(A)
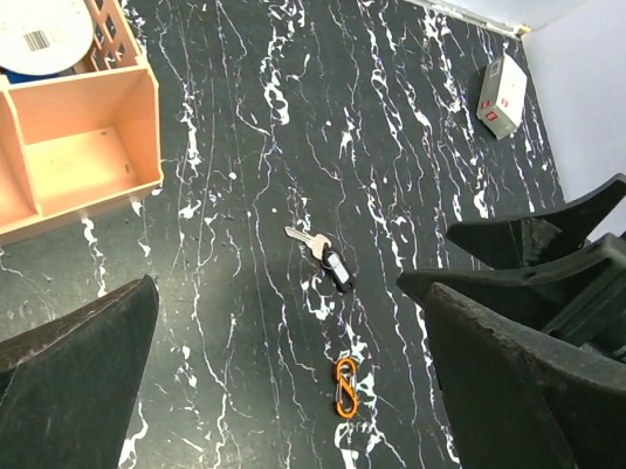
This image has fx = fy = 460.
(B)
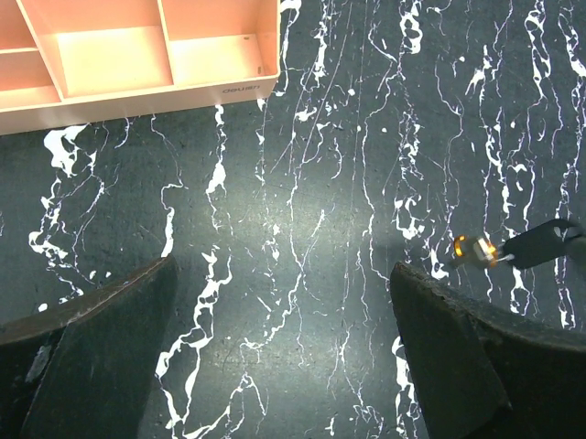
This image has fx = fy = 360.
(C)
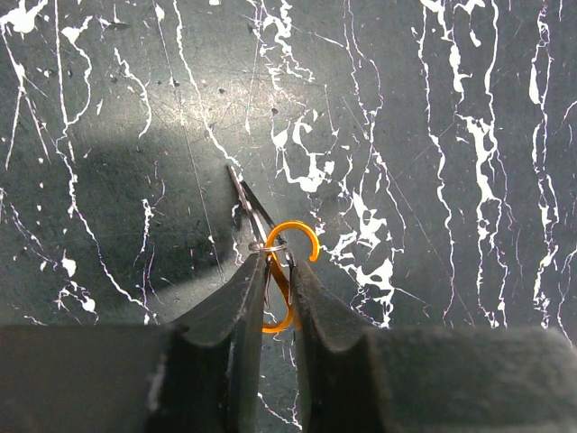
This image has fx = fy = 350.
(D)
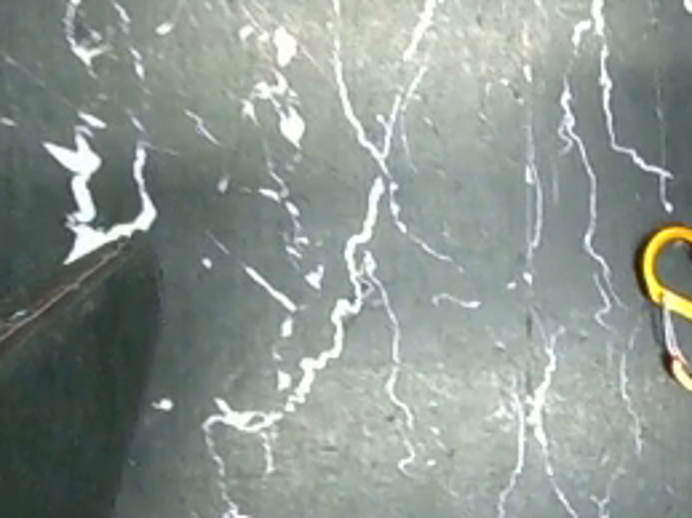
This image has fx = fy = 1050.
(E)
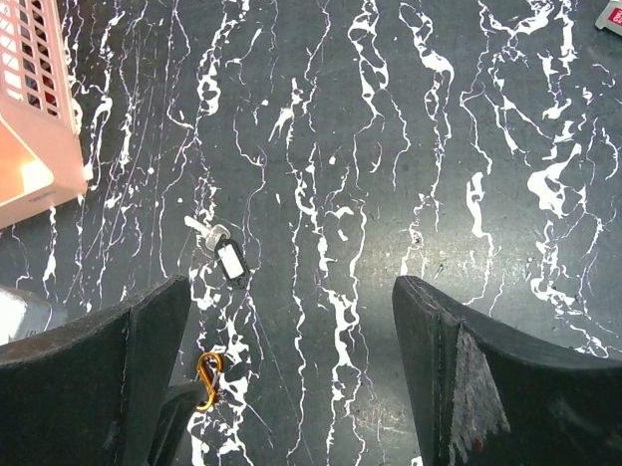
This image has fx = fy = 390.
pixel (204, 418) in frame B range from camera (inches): 11.7
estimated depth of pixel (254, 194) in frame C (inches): 7.7
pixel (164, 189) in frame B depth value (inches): 11.9
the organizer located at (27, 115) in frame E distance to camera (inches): 14.7
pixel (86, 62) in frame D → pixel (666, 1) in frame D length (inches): 6.5
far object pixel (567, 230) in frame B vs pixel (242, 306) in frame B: pixel (242, 306) in frame B
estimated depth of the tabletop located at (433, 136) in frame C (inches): 9.0
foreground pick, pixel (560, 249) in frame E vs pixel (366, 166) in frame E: pixel (560, 249) in frame E
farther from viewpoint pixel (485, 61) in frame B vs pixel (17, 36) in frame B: pixel (485, 61) in frame B
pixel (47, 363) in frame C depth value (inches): 1.3
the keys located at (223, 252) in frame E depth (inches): 14.2
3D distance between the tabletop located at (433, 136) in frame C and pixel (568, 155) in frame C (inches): 5.3
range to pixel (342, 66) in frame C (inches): 7.8
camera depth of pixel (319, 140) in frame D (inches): 11.4
